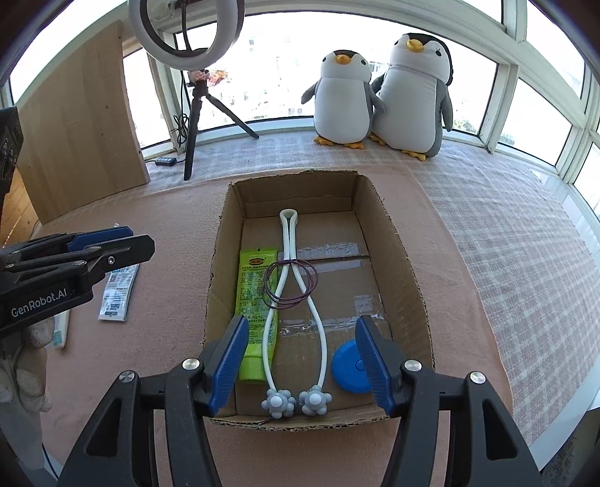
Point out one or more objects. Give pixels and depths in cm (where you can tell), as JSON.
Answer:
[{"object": "blue round case", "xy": [348, 365], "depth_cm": 18.2}, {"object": "green tube", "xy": [255, 299], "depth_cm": 22.5}, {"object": "thin purple hair bands", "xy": [290, 279]}]

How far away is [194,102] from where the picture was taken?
0.33 m

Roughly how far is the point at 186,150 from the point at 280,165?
7.44 inches

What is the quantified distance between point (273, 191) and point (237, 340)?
0.23 meters

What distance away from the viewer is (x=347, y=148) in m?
0.44

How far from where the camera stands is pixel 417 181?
364mm

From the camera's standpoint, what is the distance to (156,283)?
0.858 feet

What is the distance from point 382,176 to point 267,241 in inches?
9.38

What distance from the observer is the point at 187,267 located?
0.902 feet

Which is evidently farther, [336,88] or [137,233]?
[336,88]

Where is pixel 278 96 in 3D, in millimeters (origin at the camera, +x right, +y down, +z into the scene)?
(-53, -389, 446)

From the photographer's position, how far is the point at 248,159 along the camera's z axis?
42.5cm

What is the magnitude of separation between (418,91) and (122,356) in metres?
0.64

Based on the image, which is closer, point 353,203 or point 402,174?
point 353,203

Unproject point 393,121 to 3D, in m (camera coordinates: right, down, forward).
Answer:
(0.187, -0.283, 0.382)

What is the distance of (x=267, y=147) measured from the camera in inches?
17.66

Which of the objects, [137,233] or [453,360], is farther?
[137,233]

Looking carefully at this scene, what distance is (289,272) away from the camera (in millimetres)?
256
